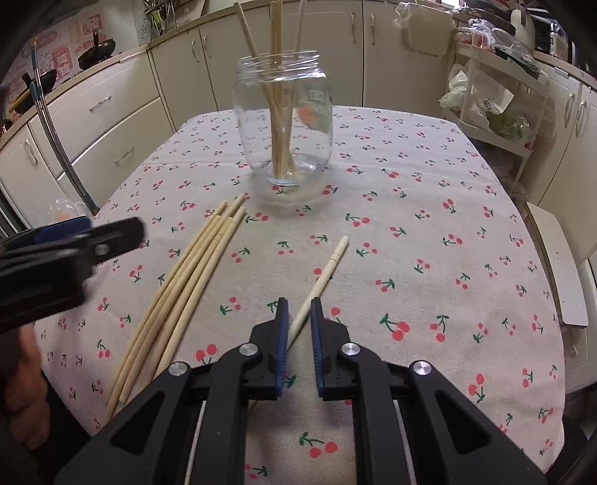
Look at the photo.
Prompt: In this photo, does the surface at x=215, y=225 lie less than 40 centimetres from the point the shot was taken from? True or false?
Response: True.

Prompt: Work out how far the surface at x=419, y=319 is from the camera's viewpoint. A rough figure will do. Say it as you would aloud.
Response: Twelve centimetres.

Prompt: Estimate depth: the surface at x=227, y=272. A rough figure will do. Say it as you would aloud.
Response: Fifteen centimetres.

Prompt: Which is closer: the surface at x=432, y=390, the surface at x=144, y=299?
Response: The surface at x=432, y=390.

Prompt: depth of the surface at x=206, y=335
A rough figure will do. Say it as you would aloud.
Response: Twelve centimetres.

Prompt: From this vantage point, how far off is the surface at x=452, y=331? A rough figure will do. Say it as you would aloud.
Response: Eleven centimetres.

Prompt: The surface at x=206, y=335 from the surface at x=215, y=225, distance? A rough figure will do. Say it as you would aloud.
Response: Nine centimetres.

